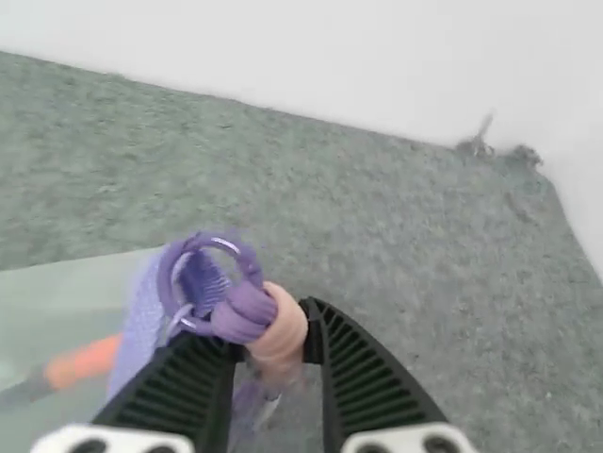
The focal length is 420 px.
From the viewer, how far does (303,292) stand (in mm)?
317

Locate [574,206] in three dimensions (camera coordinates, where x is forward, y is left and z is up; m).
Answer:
(0.507, -0.313, 0.025)

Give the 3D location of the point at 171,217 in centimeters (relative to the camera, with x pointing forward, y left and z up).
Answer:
(31.5, 10.3, 0.7)

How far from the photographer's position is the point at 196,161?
0.354 metres

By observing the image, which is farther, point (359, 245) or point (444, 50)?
point (444, 50)

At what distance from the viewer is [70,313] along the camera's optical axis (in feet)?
0.830

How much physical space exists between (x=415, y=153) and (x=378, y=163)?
5.8cm

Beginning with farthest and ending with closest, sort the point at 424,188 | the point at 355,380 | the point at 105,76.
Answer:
the point at 424,188
the point at 105,76
the point at 355,380

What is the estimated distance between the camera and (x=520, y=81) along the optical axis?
0.451 m

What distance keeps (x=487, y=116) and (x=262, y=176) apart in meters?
0.280

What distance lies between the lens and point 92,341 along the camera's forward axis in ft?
0.818

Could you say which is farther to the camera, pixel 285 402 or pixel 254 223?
pixel 254 223

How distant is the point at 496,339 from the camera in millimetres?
355

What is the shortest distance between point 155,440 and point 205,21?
0.358m

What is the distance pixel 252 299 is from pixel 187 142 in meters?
0.290

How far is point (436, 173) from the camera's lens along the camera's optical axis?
46.3 centimetres

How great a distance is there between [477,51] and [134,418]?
440 millimetres

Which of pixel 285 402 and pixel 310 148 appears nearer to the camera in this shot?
pixel 285 402

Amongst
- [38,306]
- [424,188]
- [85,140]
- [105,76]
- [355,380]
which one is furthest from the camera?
[424,188]

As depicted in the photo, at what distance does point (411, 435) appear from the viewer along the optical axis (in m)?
0.074

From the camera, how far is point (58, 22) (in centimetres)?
34.2

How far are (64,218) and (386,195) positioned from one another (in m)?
0.272

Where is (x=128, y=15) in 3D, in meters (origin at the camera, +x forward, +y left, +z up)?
(0.346, 0.147, 0.171)
